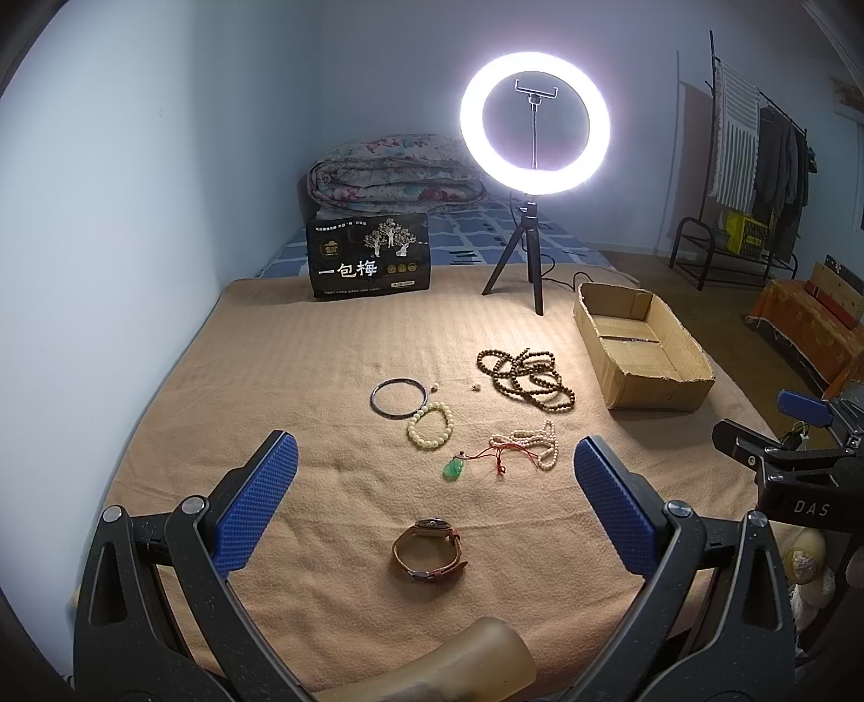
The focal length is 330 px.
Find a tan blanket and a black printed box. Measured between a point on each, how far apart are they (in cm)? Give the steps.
Tan blanket: at (274, 359), depth ≈ 47.2 cm
Black printed box: at (358, 257), depth ≈ 60.4 cm
Gap across the image ≈ 21.3 cm
Depth gap = 60.4 − 47.2 = 13.2 cm
Total distance = √(gap across the image² + depth gap²) = √(21.3² + 13.2²) = 25.1 cm
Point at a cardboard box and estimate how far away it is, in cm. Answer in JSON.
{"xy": [649, 364], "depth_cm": 44.7}
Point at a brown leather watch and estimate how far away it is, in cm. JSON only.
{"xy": [424, 527], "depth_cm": 25.6}
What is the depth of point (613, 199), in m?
1.729
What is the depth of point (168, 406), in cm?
37.0
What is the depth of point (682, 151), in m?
1.488
